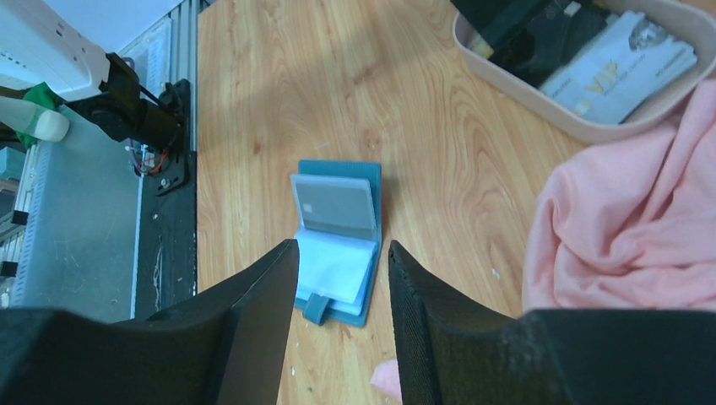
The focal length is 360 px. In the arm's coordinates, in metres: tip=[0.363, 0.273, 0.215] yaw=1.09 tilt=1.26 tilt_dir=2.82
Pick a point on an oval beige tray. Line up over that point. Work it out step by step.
Oval beige tray: pixel (690, 23)
Going straight down, the gripper lands at: (446, 294)
Gap right in the image ≈ 0.193 m
Gap up in the image ≈ 0.167 m
Image right, in the arm's axes = (cos(yaw), sin(yaw)) = (cos(1.09), sin(1.09)) = (0.462, 0.887)
Image up, in the arm's axes = (-sin(yaw), cos(yaw)) = (-0.887, 0.462)
Move = gap right × image right + gap up × image up = 0.193 × (0.462, 0.887) + 0.167 × (-0.887, 0.462) = (-0.059, 0.248) m
Goal = tip + move = (0.363, 0.273) + (-0.059, 0.248) = (0.304, 0.521) m
Length of the move = √((-0.059)² + 0.248²) = 0.255 m
Lined up before moving (within 0.02 m)? 0.255 ≥ 0.02, so no
